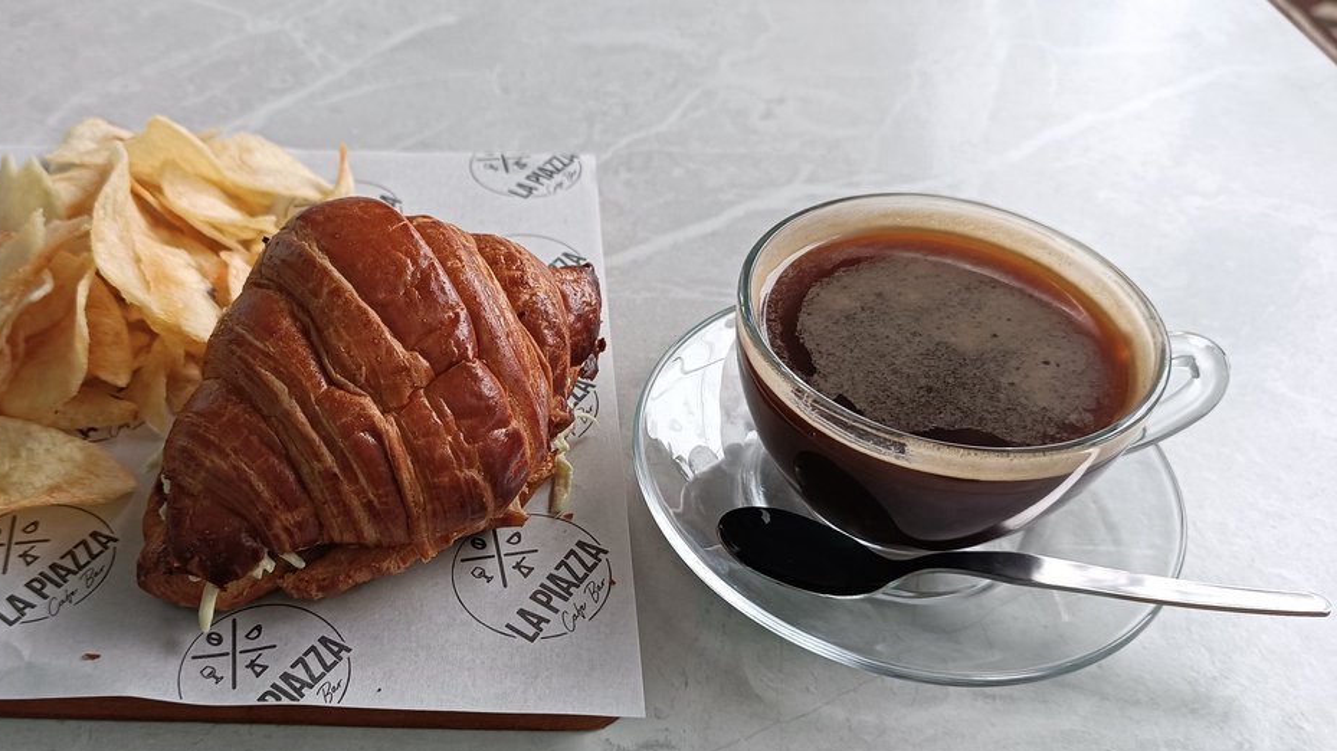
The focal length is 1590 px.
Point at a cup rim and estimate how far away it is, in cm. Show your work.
Pixel: (928, 440)
Opposite edges: (739, 295), (1166, 379)
Size in pixels = √((1166 - 739)² + (379 - 295)²) = 435 px
Real size ≈ 9.9 cm
Depth = focal length · real size / size in pixels = 1590 · 9.9 / 435 = 36.2 cm
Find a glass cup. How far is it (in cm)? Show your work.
Pixel: (939, 469)
Opposite edges: (744, 394), (1225, 387)
Size in pixels = √((1225 - 744)² + (394 - 387)²) = 481 px
Real size ≈ 11.4 cm
Depth = focal length · real size / size in pixels = 1590 · 11.4 / 481 = 37.7 cm
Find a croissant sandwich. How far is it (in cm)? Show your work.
Pixel: (367, 407)
Opposite edges: (138, 584), (585, 266)
Size in pixels = √((585 - 138)² + (584 - 266)²) = 549 px
Real size ≈ 12.9 cm
Depth = focal length · real size / size in pixels = 1590 · 12.9 / 549 = 37.4 cm
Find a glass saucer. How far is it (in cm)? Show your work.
Pixel: (926, 610)
Opposite edges: (636, 459), (1144, 625)
Size in pixels = √((1144 - 636)² + (625 - 459)²) = 534 px
Real size ≈ 13.4 cm
Depth = focal length · real size / size in pixels = 1590 · 13.4 / 534 = 39.9 cm
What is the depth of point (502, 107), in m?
0.614
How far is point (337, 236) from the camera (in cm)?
37.8
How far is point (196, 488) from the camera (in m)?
0.375
